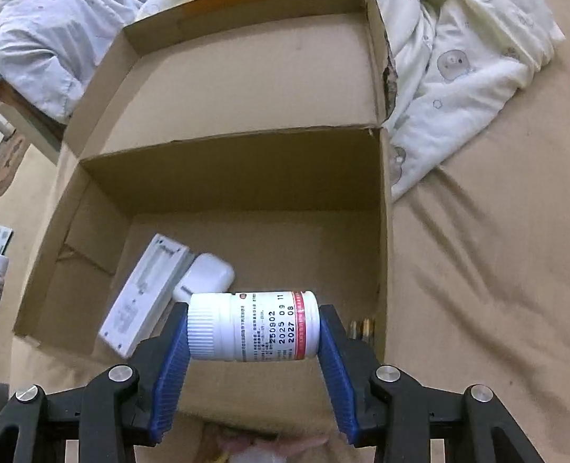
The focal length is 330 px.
I'm wondering how far point <275, 367> is from point <448, 324>. (Unit: cm)
Approximately 13.7 cm

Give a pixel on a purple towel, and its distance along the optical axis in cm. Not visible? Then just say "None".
None

Find a tan bedsheet and give the pixel. Not visible? Then just say "None".
<522, 287>

Of the rumpled quilt seen at <443, 40> and point <308, 176>, which one is farther from the camera? Not visible? Then just say "None".
The rumpled quilt seen at <443, 40>

